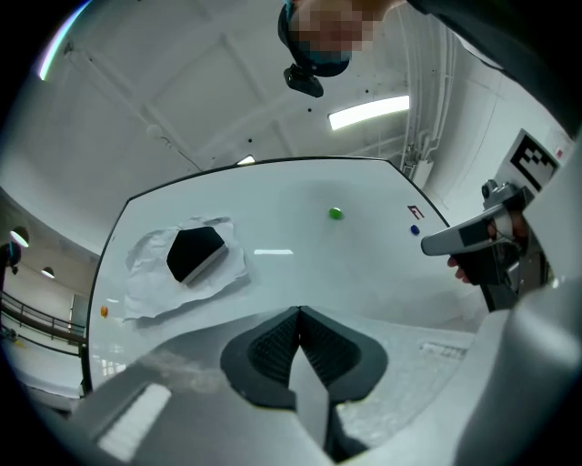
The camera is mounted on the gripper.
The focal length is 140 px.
Is pixel (215, 177) more in the foreground than pixel (231, 158)?
yes
Answer this for the image: pixel (217, 190) closer to the camera than pixel (190, 157)?
yes
How far away from the viewer does pixel (257, 310) sit?
20 centimeters
How far is it from pixel (208, 275) over to pixel (217, 190)?
26 centimeters
